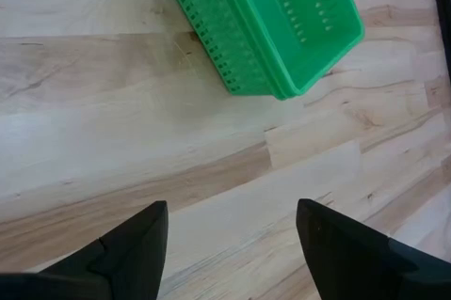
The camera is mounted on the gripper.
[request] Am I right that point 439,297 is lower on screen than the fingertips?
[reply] yes
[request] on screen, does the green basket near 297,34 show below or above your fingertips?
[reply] above
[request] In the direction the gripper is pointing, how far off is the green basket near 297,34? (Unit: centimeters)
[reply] ~20.8 cm
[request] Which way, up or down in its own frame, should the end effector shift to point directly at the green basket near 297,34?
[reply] up
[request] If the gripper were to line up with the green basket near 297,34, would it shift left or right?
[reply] right
